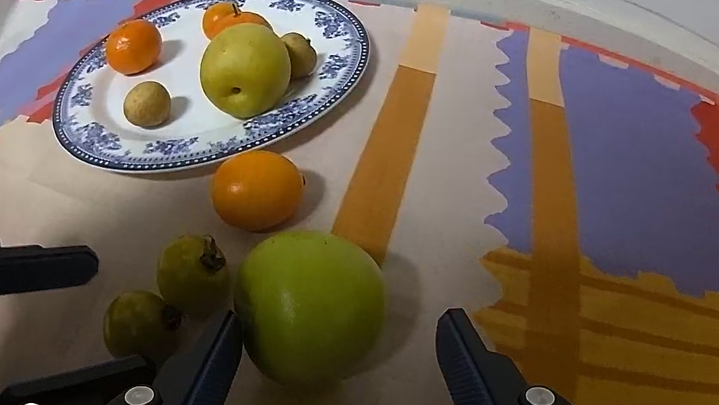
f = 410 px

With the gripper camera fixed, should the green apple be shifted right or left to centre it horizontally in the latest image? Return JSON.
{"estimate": "right"}
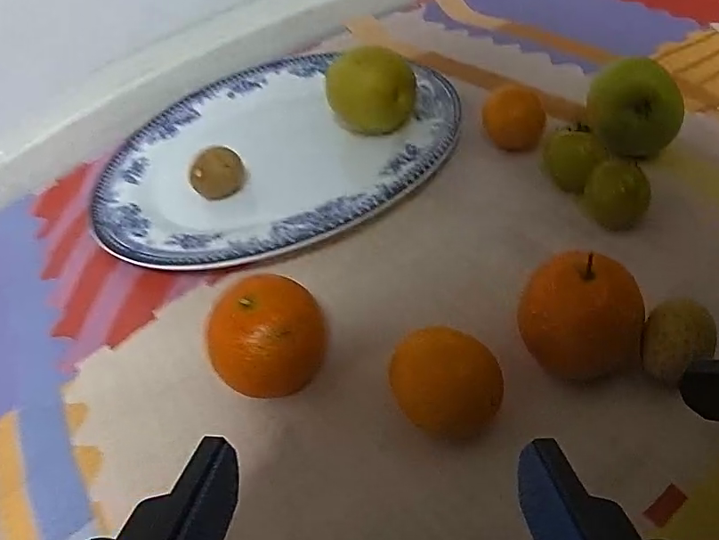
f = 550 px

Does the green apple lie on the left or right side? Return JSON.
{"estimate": "right"}
